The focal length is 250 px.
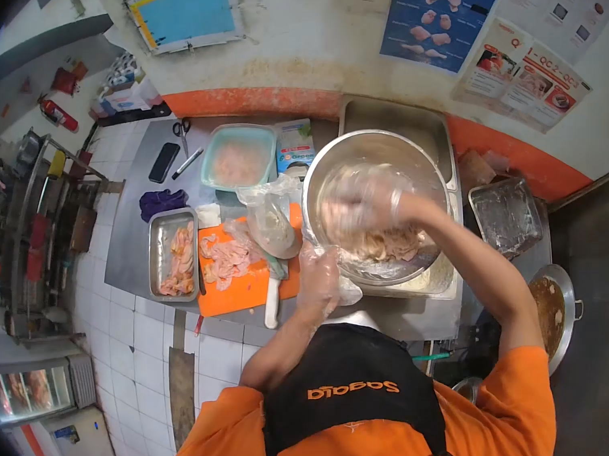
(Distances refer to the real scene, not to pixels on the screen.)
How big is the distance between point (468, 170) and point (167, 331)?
77.27 inches

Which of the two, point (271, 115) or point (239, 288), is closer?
point (239, 288)

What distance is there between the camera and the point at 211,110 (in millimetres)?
734

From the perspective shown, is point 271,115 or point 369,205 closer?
point 369,205

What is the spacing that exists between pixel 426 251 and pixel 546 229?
109.9 cm

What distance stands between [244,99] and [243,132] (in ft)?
0.444

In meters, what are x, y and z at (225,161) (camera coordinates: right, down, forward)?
(-0.236, -0.194, 0.685)

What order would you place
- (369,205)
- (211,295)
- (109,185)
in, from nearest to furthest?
(369,205) → (211,295) → (109,185)

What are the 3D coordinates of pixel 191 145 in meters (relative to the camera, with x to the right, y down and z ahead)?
(-0.395, -0.283, 0.759)

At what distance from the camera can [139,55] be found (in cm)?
48.5

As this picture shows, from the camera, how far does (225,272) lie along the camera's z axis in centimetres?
64.0

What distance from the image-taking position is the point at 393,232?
0.375 metres

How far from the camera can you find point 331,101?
652mm

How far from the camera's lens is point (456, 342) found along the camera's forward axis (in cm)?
71.8

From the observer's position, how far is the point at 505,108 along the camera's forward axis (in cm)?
49.1

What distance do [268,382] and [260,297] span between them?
0.925ft

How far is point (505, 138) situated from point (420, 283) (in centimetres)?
62.9

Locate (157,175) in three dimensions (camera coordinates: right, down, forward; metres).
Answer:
(-0.519, -0.180, 0.740)

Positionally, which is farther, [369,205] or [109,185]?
[109,185]

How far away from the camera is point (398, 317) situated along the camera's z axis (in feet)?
1.977

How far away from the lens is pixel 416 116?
61.4 centimetres

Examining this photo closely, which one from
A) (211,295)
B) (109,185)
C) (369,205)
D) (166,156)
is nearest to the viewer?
(369,205)

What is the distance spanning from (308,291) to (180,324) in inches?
60.21
